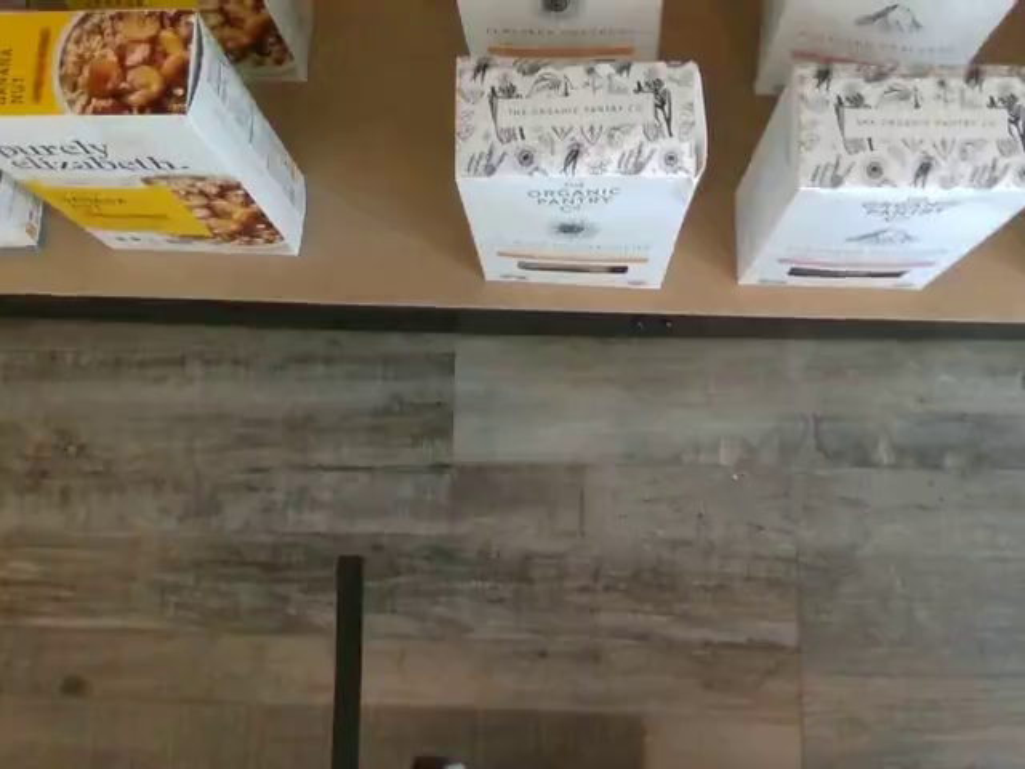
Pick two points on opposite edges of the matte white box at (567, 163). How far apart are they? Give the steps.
Physical size ≈ 12.3 cm
Endpoints: (455, 158), (703, 171)
Size in the image = sqrt((703 - 455)^2 + (171 - 158)^2) = 248 px
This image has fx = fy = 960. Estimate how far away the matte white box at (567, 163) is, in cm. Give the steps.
Depth = focal length * physical size / size in the image = 960 * 12.3 / 248 = 47.6 cm
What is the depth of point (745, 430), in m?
0.704
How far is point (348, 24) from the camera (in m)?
0.696
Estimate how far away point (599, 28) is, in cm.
58.9
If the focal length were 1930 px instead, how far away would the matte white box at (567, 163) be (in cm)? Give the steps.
Depth = focal length * physical size / size in the image = 1930 * 12.3 / 248 = 95.7 cm
